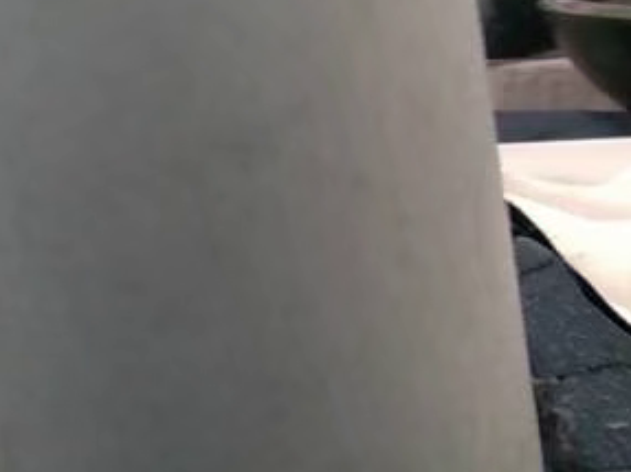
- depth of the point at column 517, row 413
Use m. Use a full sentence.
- From the viewpoint of this photo, the point at column 517, row 413 is 0.059 m away.
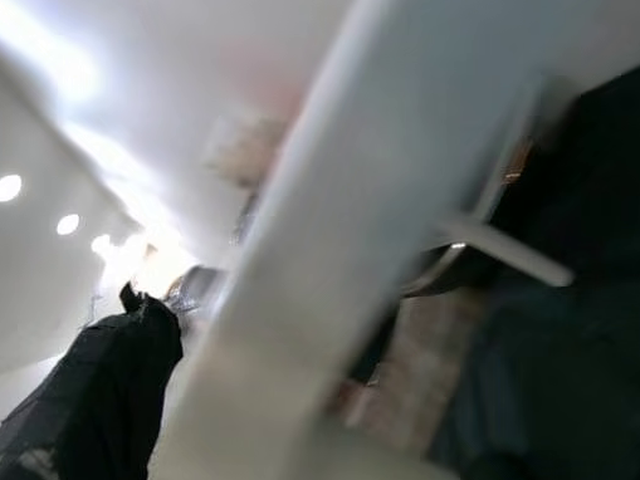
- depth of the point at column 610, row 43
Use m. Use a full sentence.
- From the viewpoint of this photo, the point at column 610, row 43 is 0.886 m away.
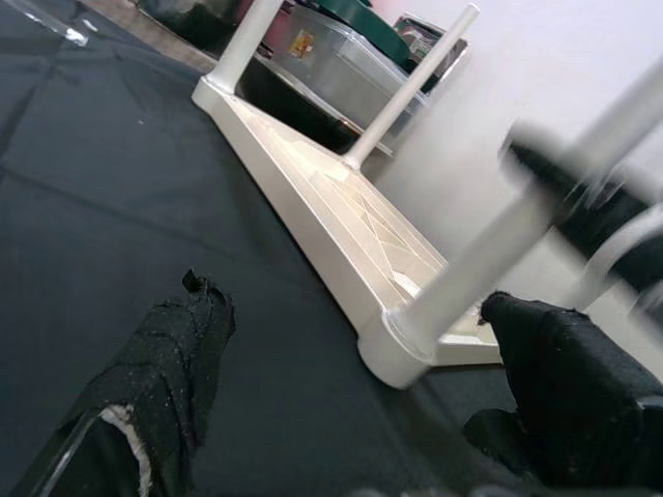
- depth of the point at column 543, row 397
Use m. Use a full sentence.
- From the viewpoint of this photo, the point at column 543, row 397 is 0.081 m away.
